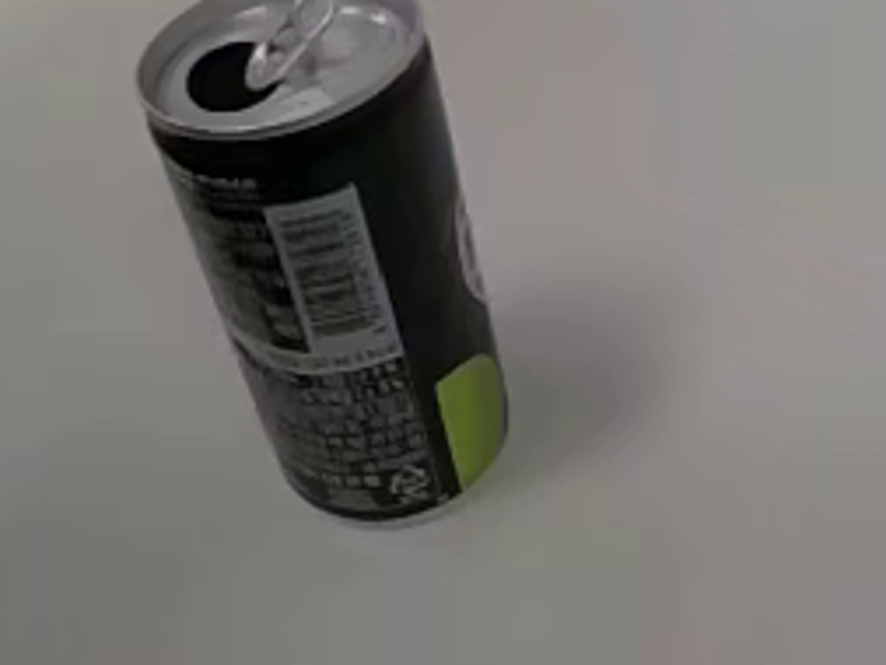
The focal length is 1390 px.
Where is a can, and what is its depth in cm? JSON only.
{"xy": [313, 159], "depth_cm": 22.6}
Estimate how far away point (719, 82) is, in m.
0.388
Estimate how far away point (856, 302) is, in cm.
31.0
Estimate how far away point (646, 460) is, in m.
0.286
